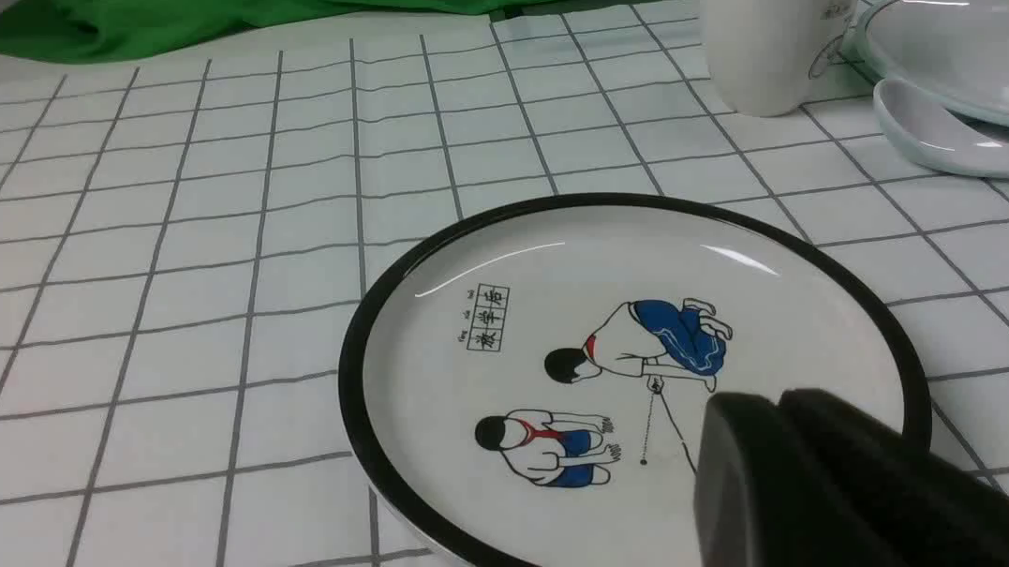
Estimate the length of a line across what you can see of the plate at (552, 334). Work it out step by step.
Physical size ≈ 19.5 cm
Opposite edges: (339, 386), (922, 372)
Size in pixels = sqrt((922 - 339)^2 + (386 - 372)^2) = 583 px
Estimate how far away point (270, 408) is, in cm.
31.3
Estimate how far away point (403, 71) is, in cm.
55.3
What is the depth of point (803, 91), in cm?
45.4
